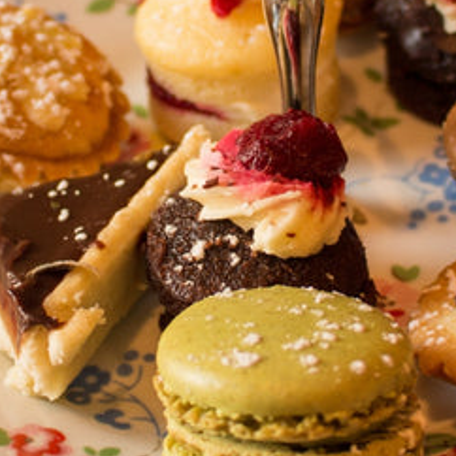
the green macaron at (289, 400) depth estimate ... 35.2 cm
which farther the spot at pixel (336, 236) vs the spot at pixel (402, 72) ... The spot at pixel (402, 72)
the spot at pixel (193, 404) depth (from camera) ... 36.3 cm
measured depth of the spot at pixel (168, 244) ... 40.3 cm
